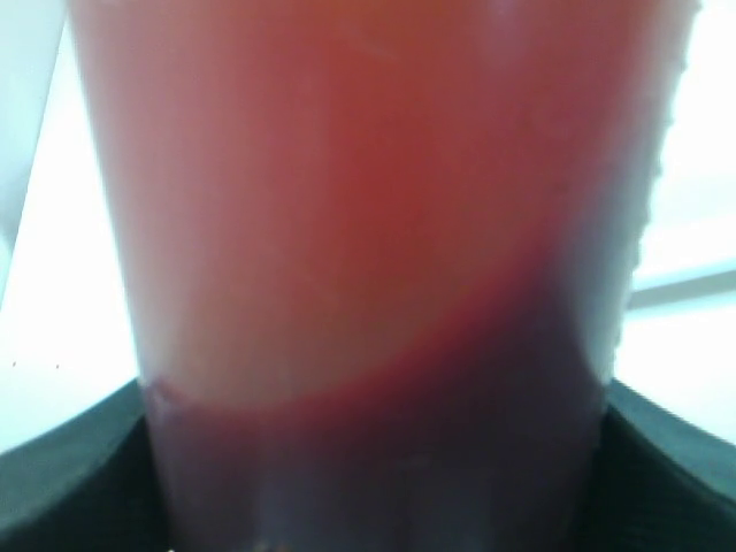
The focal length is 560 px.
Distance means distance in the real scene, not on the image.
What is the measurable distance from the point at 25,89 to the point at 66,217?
142 millimetres

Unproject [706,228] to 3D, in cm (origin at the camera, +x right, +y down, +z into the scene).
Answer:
(11.5, -0.8, 19.4)

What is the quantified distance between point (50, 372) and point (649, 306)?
0.336m

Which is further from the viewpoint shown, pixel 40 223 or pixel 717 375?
pixel 40 223

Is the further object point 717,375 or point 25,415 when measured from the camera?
point 25,415

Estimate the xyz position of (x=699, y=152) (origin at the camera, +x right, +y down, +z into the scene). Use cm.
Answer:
(11.8, -3.5, 20.1)

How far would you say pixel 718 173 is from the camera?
197mm

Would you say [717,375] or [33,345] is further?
[33,345]

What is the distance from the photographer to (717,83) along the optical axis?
8.07 inches

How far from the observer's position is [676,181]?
7.96 inches

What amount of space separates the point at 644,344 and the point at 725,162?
2.69 inches

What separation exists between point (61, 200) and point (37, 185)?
0.039 meters

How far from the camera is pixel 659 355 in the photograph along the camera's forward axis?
192 mm

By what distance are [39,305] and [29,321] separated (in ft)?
0.041

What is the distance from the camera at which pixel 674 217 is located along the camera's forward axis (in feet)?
0.653

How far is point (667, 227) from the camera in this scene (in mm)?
199

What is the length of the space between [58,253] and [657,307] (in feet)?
1.182

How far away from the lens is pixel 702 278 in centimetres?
19.2

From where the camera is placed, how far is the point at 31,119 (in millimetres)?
455

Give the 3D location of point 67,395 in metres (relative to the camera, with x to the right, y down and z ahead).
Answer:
(-0.176, 0.085, 0.338)

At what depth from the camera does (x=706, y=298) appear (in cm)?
19.1
